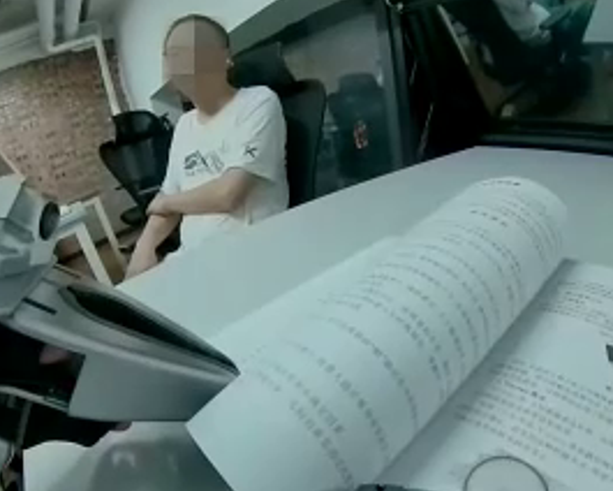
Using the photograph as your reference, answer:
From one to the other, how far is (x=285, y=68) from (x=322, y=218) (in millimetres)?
790

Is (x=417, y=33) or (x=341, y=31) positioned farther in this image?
(x=341, y=31)

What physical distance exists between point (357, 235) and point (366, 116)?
1.331 meters

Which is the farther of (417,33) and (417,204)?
(417,33)

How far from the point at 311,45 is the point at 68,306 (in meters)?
1.854

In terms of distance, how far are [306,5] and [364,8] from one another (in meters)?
0.239

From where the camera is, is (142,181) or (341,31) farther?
(142,181)

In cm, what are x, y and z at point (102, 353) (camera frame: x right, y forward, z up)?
(-7.5, 11.9, -3.6)

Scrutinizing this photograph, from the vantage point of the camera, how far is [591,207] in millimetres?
339

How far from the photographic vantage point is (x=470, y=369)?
0.151m

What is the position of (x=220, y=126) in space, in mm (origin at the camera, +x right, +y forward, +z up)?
(-248, 1026, 343)

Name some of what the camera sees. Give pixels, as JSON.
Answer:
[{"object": "lifted pages", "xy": [385, 316]}]

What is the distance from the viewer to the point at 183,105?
3.018 meters

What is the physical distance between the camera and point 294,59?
5.963ft

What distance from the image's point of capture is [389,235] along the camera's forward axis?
1.223 ft

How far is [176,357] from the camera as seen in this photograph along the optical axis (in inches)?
5.68

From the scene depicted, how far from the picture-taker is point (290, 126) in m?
1.117

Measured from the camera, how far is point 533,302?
0.193m
